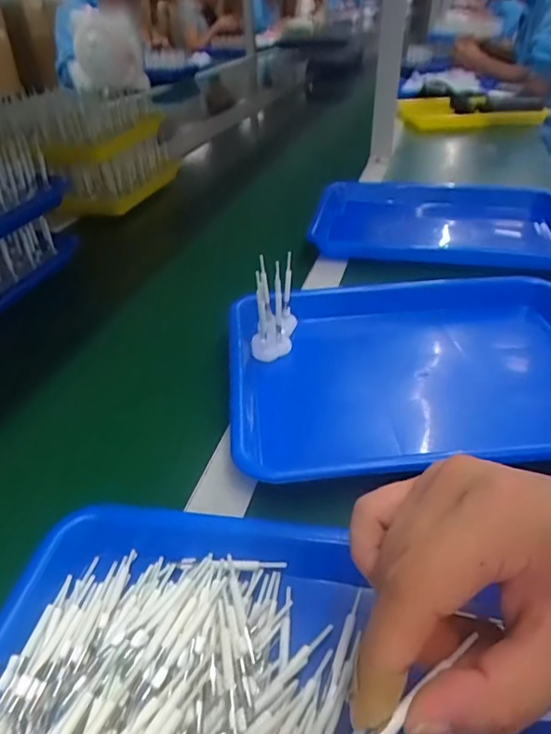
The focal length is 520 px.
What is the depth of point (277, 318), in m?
0.470
